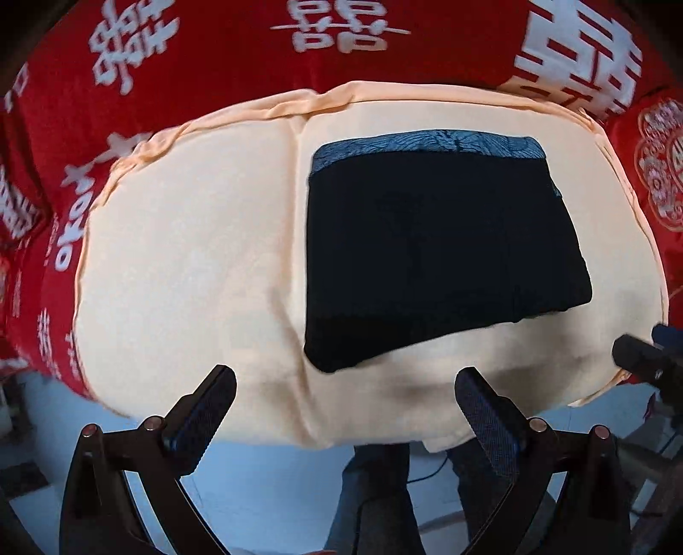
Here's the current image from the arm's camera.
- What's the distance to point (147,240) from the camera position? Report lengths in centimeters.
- Roughly 30.9 cm.
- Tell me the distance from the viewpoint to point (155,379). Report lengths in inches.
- About 11.1 in.
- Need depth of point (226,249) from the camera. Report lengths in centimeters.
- Point (226,249) sits about 30.3 cm away.
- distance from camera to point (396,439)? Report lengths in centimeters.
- Somewhere near 28.6 cm.
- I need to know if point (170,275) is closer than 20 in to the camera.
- Yes
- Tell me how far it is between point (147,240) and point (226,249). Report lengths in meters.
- I get 0.149 m.
